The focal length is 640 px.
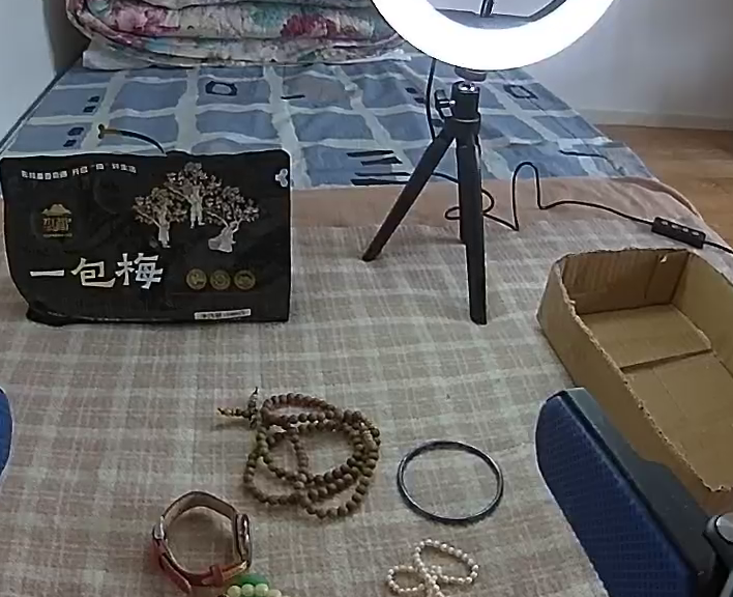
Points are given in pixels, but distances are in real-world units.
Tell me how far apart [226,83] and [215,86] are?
2.9 centimetres

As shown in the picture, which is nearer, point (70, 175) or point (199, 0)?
point (70, 175)

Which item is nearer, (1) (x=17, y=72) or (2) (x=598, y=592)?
(2) (x=598, y=592)

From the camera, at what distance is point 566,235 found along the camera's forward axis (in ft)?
2.28

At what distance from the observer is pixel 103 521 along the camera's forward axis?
35.6cm

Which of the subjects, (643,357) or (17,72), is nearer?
(643,357)

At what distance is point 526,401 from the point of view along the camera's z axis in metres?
0.48

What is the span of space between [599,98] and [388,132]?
131.0cm

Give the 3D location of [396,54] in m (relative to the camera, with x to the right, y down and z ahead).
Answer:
(0.074, -0.524, 1.317)

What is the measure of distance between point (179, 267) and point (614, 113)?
6.232ft

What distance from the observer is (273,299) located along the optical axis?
522mm

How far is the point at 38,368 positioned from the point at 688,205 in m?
0.81

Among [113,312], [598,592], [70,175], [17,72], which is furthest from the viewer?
[17,72]

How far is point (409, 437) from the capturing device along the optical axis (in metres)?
0.45

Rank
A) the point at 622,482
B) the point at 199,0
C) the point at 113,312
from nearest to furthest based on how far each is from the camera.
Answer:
the point at 622,482
the point at 113,312
the point at 199,0

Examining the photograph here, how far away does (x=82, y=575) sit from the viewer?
0.32 meters

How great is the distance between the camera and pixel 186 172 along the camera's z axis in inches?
18.19

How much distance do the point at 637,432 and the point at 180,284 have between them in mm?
364

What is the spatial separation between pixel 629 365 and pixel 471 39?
0.969ft

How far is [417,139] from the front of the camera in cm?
94.9

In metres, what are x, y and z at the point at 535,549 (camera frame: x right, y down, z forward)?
(0.109, 0.159, 0.371)

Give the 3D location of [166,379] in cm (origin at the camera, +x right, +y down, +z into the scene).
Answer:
(-14.9, 6.4, 46.5)

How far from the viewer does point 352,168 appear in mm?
843
